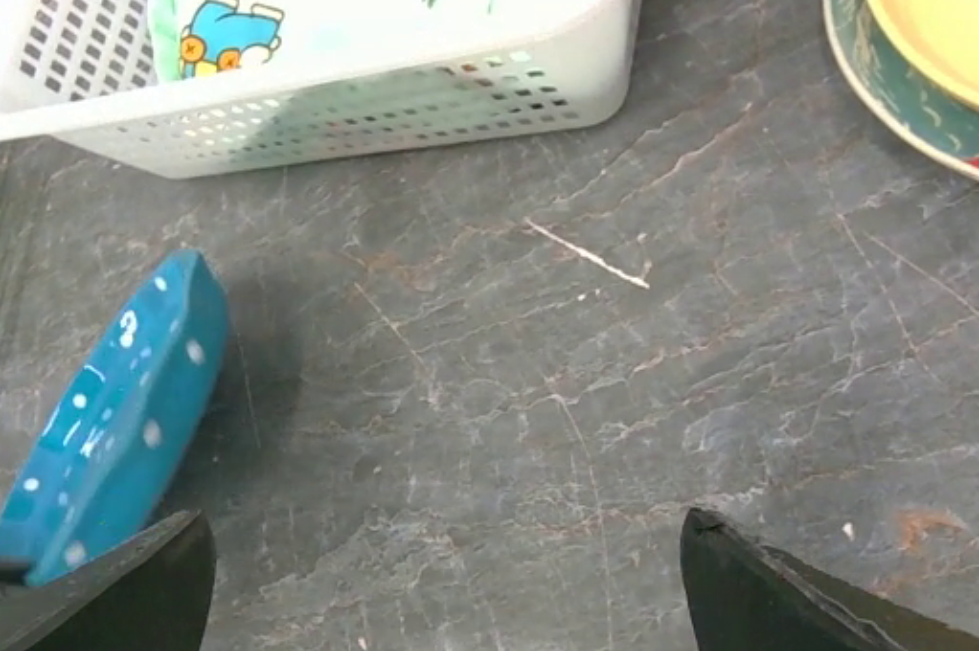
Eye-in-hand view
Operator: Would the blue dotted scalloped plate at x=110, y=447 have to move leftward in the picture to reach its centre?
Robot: no
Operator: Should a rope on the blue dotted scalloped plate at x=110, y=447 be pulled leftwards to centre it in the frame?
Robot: no
